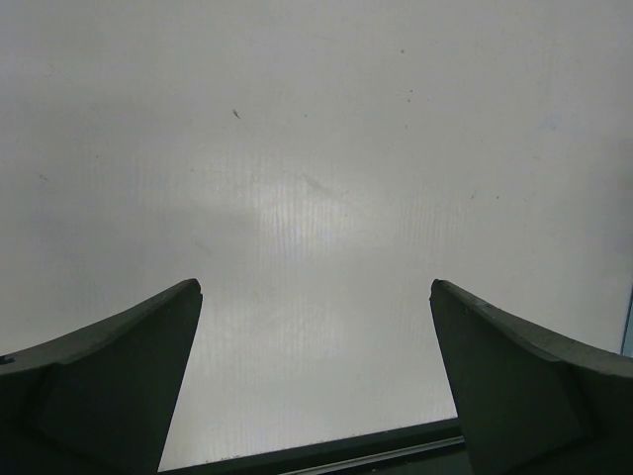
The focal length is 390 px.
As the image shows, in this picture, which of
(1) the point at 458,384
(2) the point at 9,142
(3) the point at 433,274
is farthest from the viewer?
(3) the point at 433,274

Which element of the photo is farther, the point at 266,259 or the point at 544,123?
the point at 544,123

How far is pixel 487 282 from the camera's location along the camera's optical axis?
382mm

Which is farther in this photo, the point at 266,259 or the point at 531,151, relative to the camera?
the point at 531,151

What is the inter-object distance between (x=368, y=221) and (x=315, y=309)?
0.280 ft

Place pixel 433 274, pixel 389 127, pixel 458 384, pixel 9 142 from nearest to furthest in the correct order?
1. pixel 458 384
2. pixel 9 142
3. pixel 389 127
4. pixel 433 274

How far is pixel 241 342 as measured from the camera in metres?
0.301

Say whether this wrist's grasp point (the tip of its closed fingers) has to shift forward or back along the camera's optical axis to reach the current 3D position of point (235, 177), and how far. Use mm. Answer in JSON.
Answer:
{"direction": "forward", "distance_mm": 132}

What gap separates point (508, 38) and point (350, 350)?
0.316m

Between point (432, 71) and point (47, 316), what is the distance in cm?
34.4

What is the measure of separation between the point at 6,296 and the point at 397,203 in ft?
0.943

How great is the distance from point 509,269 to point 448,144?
14.6cm

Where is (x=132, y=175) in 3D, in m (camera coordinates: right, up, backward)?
(-0.125, 0.045, -0.257)

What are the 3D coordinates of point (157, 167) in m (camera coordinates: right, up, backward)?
(-0.109, 0.051, -0.262)

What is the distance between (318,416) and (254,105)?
0.260 meters

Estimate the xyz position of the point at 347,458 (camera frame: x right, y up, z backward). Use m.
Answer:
(0.026, -0.197, -0.353)

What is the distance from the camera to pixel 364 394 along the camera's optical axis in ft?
1.145

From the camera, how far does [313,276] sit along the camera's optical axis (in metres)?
0.314

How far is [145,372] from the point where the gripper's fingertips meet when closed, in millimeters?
66

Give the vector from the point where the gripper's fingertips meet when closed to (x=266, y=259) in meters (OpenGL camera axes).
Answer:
(-0.039, 0.005, -0.149)

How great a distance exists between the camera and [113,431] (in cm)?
8.8

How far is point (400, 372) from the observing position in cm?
36.0

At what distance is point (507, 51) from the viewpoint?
35.2 cm

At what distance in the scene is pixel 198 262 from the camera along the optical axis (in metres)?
0.281

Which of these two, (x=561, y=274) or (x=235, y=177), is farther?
(x=561, y=274)

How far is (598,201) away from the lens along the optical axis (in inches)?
16.72

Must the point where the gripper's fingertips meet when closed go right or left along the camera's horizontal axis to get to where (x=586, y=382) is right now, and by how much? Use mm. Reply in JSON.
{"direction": "right", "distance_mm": 45}
